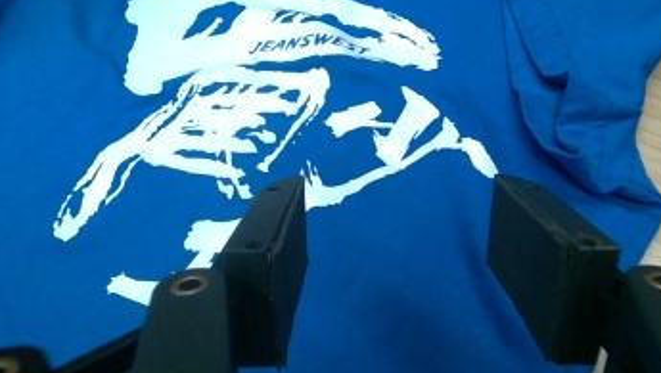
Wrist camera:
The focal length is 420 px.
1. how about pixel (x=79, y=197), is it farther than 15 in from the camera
No
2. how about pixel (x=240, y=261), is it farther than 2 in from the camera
Yes
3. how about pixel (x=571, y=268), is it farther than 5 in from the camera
No
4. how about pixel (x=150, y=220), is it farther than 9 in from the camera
No
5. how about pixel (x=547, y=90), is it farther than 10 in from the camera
No
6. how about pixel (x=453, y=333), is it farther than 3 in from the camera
Yes
